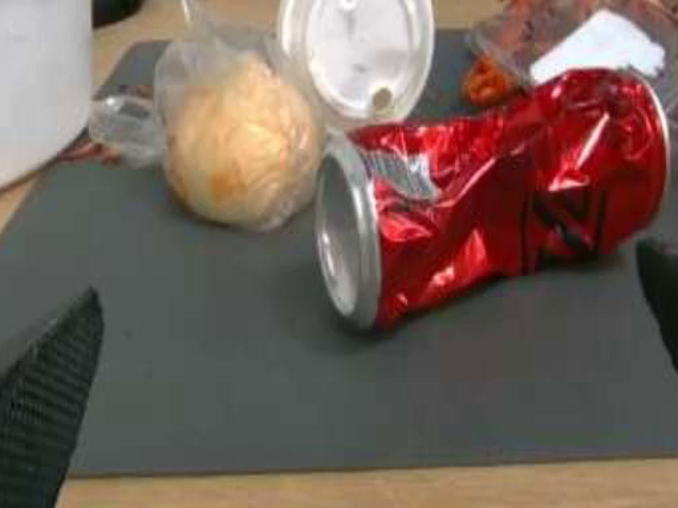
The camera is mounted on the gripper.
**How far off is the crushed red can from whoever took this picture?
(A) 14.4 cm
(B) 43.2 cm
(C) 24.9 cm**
(C) 24.9 cm

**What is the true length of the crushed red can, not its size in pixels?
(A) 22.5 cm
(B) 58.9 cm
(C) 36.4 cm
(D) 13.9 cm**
(D) 13.9 cm

